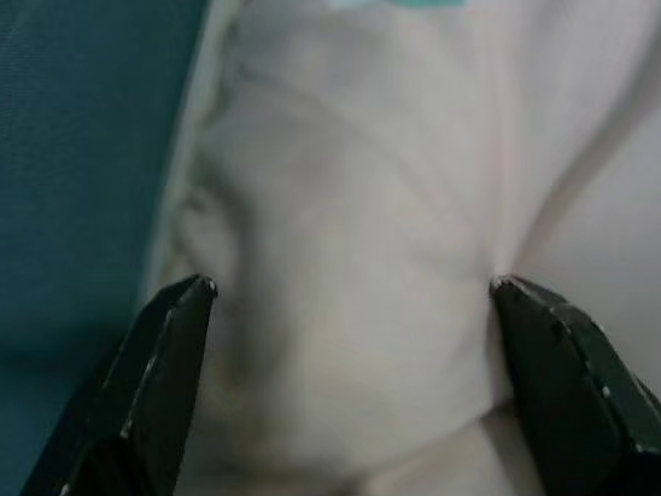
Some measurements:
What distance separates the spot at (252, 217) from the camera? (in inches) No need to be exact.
I'd estimate 4 in.
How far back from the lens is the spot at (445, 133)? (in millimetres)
94 mm.
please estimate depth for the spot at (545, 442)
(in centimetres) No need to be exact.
It's 9 cm away.
